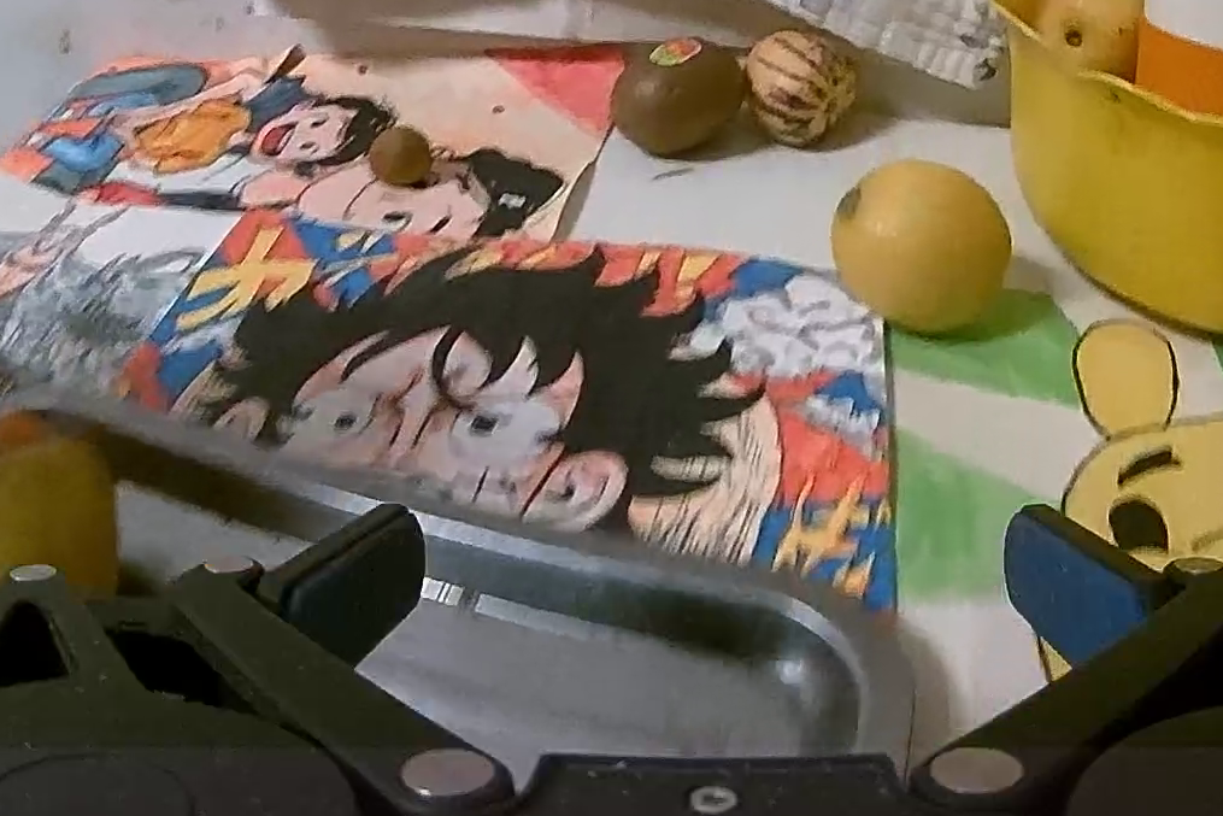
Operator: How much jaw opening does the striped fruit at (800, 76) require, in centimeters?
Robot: Roughly 5.3 centimeters
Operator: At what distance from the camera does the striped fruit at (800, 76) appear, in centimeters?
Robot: Roughly 39.5 centimeters
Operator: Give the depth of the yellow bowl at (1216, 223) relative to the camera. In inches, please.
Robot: Roughly 10.1 inches
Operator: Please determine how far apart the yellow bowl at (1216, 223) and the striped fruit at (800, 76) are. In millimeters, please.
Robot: Roughly 200 millimeters
